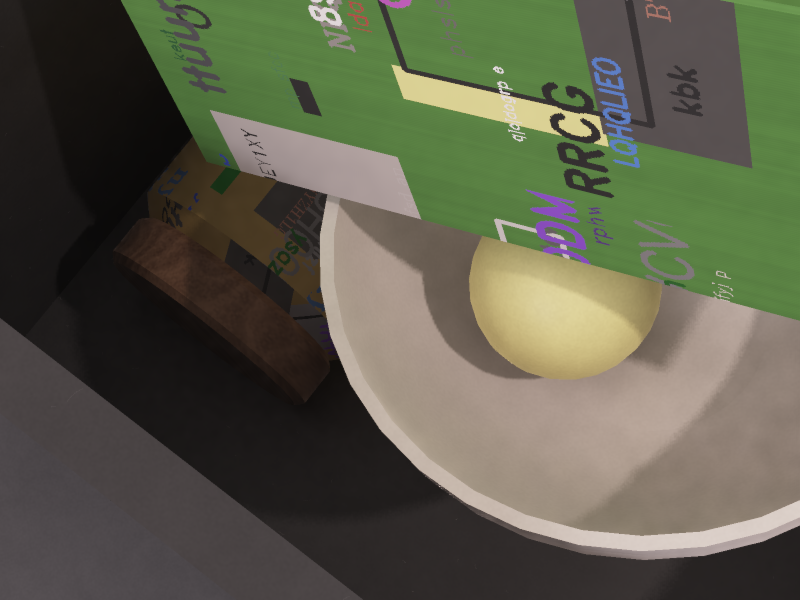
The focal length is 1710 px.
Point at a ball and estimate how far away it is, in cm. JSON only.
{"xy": [558, 310], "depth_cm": 36.1}
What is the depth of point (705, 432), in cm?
38.4
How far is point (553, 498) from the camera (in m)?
0.37
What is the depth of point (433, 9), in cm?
28.9
